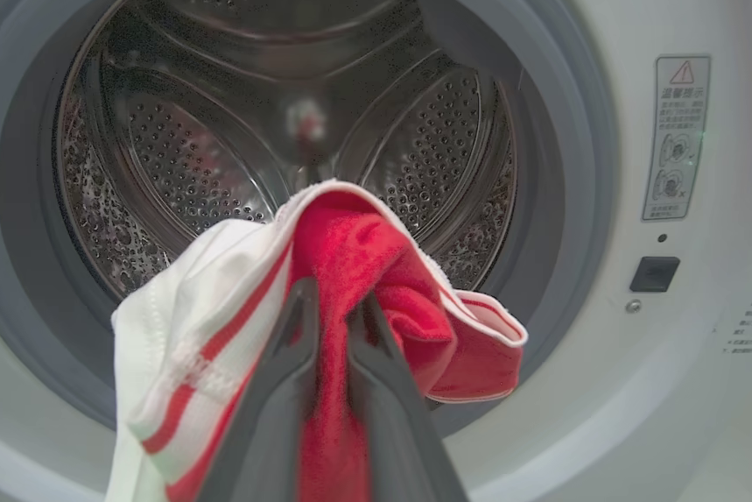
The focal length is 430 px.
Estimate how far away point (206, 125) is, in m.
0.497
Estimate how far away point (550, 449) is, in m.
0.278
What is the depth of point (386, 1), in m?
0.425
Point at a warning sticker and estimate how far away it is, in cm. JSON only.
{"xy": [683, 69], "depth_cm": 17.5}
